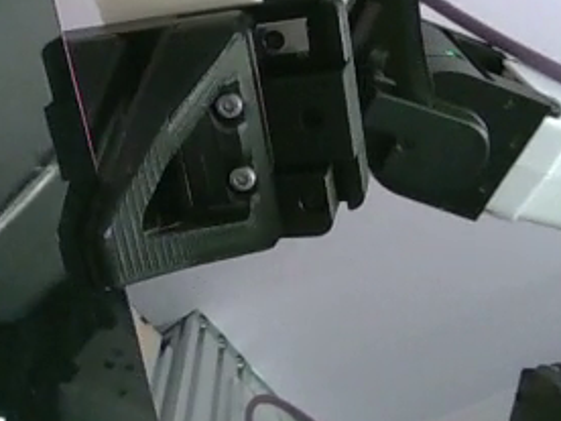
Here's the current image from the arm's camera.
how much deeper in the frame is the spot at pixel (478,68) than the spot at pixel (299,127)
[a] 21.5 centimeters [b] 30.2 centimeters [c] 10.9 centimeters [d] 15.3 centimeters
[c]
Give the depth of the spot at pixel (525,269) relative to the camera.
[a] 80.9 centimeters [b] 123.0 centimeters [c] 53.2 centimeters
[a]
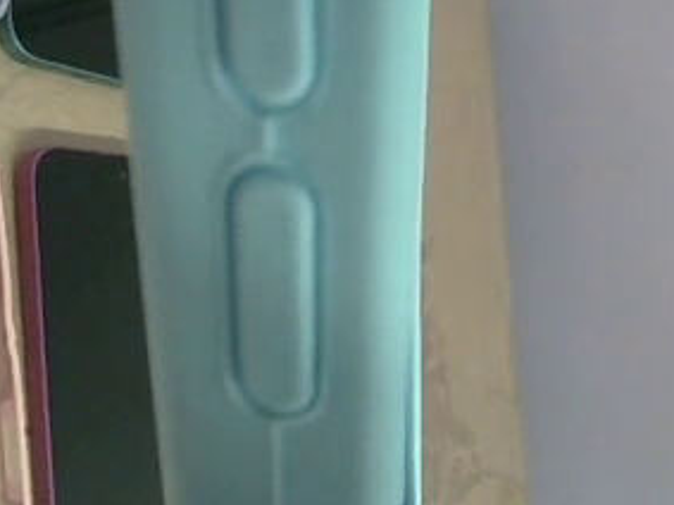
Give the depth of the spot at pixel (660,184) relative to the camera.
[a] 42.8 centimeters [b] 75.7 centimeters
[b]
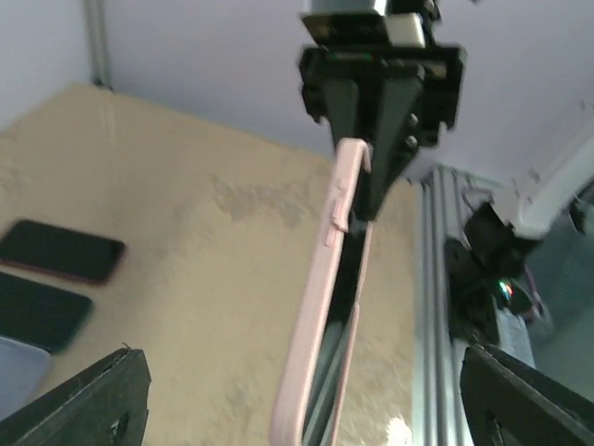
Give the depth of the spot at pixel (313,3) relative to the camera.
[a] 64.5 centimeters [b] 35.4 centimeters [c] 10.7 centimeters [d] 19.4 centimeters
[d]
